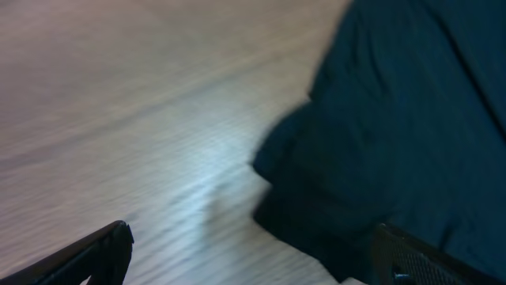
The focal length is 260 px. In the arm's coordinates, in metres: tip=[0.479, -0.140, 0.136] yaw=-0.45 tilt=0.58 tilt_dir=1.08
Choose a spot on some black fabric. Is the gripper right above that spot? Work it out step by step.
Black fabric: at (385, 153)
Where the gripper would land: (246, 203)
Gap right in the image ≈ 0.129 m
Gap up in the image ≈ 0.046 m
Image right, in the arm's axes = (cos(yaw), sin(yaw)) = (cos(-0.45), sin(-0.45)) = (0.900, -0.435)
Image up, in the arm's axes = (-sin(yaw), cos(yaw)) = (0.435, 0.900)
Move = gap right × image right + gap up × image up = 0.129 × (0.900, -0.435) + 0.046 × (0.435, 0.900) = (0.136, -0.015) m
New position = tip + move = (0.479, -0.140) + (0.136, -0.015) = (0.615, -0.155) m
Distance to move = √(0.136² + (-0.015)²) = 0.137 m
Lined up (within 0.02 m)? 0.137 ≥ 0.02, so no
